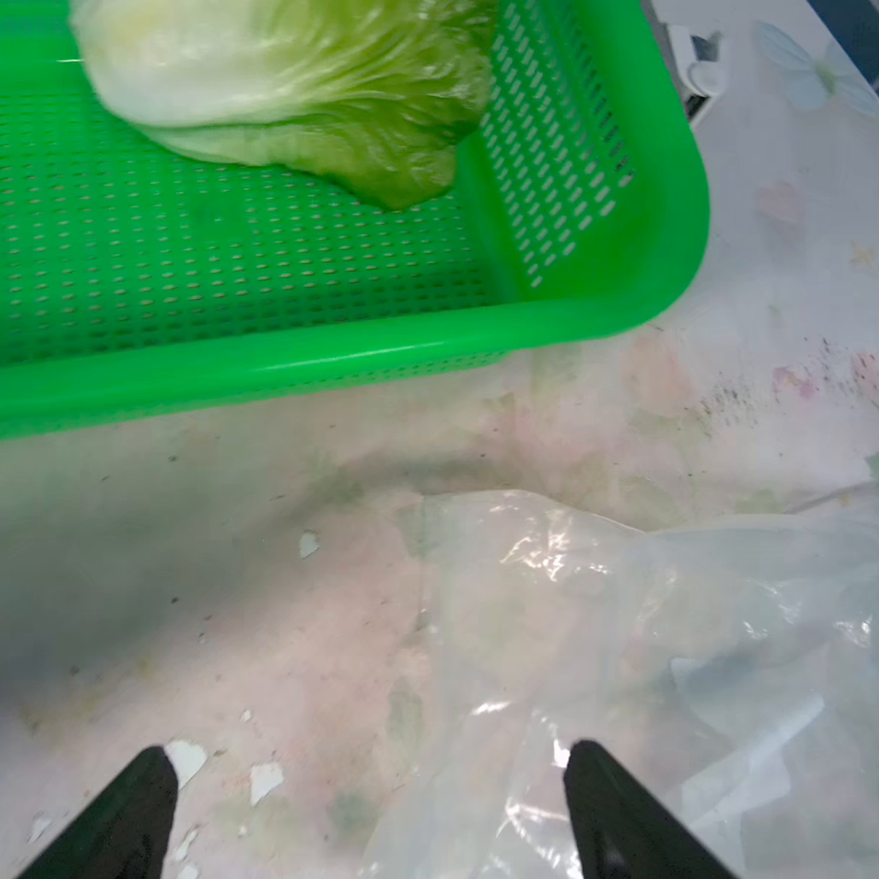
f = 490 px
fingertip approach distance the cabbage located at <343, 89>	186 millimeters
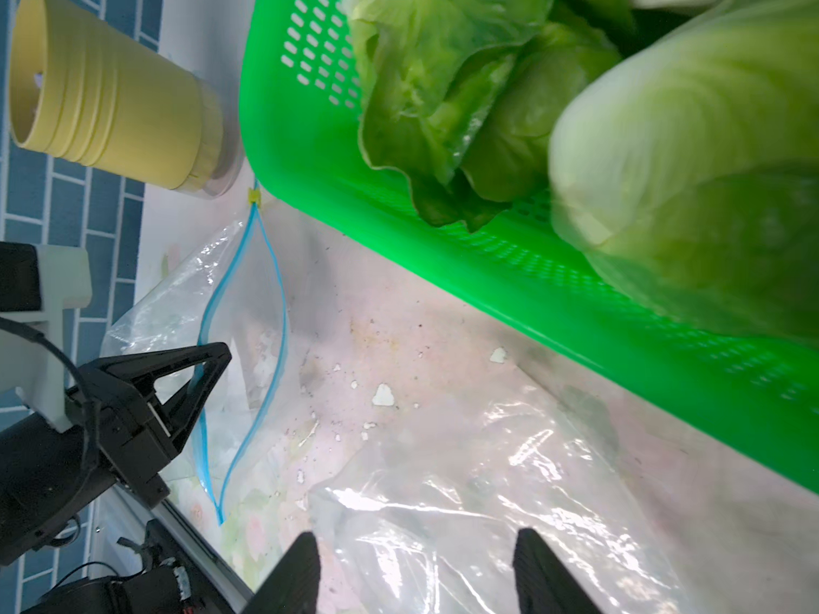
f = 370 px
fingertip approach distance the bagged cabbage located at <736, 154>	43 millimeters
